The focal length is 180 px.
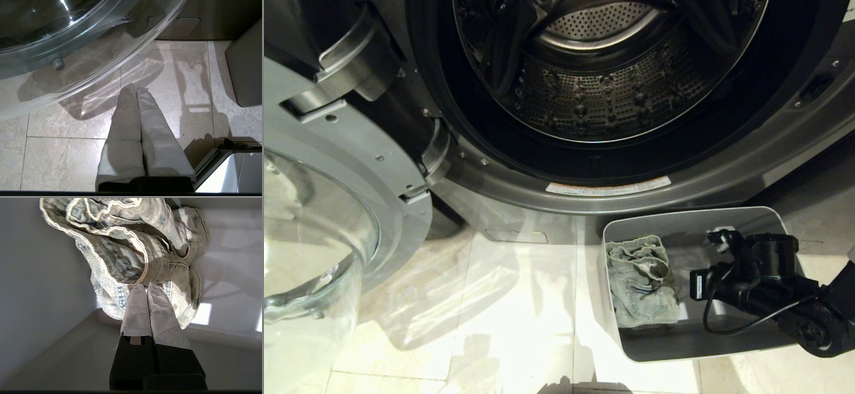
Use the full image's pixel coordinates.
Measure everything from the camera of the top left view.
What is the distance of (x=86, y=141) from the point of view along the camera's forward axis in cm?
61.1

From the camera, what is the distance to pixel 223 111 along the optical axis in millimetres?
661

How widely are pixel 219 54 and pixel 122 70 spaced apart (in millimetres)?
380

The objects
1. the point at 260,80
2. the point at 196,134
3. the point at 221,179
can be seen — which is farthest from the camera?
the point at 196,134

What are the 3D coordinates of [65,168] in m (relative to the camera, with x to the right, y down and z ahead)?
(-0.225, 0.241, 0.587)

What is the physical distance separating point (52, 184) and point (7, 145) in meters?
0.21

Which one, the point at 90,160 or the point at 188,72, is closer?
the point at 90,160

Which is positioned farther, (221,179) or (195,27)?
(195,27)

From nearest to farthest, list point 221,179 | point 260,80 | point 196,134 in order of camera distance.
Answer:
point 221,179
point 260,80
point 196,134

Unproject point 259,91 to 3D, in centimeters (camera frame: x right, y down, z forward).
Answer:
(37.9, -2.0, 55.0)

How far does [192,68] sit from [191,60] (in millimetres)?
31

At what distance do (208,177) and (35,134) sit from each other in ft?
1.80

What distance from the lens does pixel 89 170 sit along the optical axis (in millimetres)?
591

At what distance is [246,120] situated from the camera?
0.66 meters

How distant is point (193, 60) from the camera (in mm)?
697

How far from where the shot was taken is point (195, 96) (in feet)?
2.19

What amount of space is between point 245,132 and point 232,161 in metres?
0.34

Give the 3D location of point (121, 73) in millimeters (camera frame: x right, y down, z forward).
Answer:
(-38, -93, 672)

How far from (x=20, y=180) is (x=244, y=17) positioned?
891mm

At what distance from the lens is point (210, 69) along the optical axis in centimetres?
69.3

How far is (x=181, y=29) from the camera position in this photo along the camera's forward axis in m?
0.63

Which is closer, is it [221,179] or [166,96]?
[221,179]

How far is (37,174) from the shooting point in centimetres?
57.8
